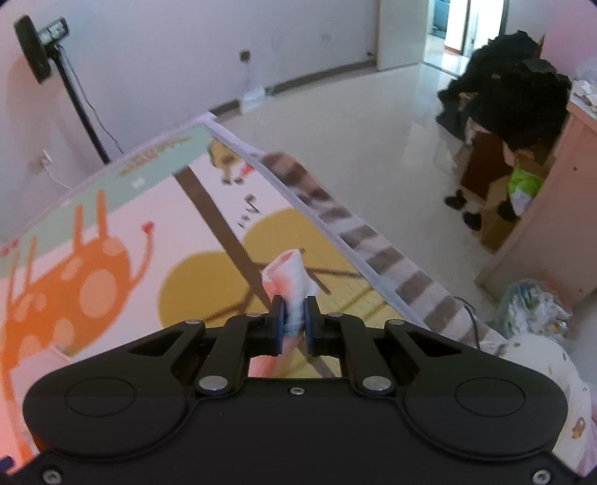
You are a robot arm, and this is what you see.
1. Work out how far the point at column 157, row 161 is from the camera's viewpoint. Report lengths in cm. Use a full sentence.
Along the camera's viewing axis, the point at column 157, row 161 is 53.5 cm out.
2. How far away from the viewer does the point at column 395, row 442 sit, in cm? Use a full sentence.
Measured from the camera, the point at column 395, row 442 is 3.8 cm away.
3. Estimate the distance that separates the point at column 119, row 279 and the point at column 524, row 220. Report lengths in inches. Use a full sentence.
A straight line from the point at column 119, row 279 to the point at column 524, row 220 would be 35.7 in long.
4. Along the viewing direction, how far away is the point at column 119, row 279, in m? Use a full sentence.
Seen from the camera, the point at column 119, row 279 lies at a depth of 0.324 m.
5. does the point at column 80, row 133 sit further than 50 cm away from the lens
yes
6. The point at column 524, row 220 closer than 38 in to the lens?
yes
